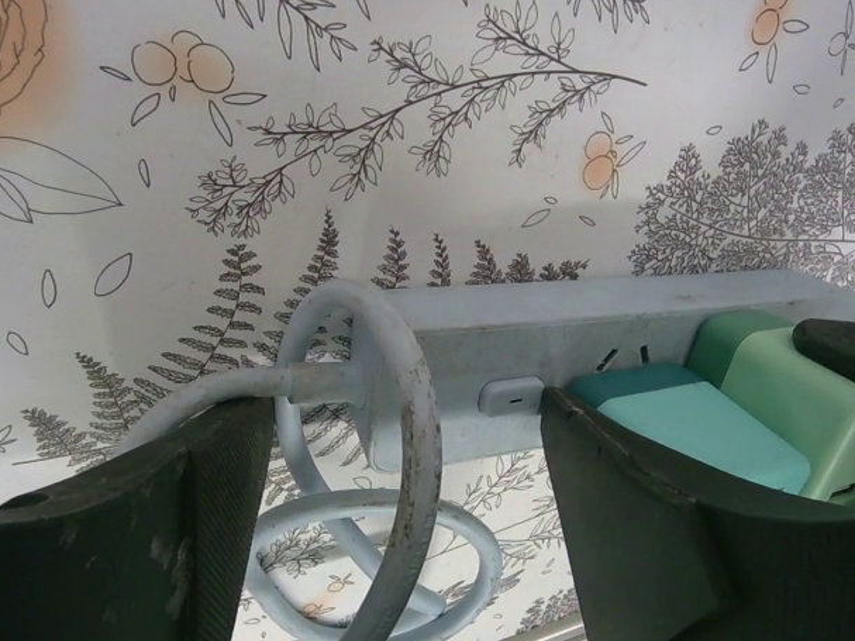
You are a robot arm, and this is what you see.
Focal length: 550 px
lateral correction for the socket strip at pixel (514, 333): right by 2.7 centimeters
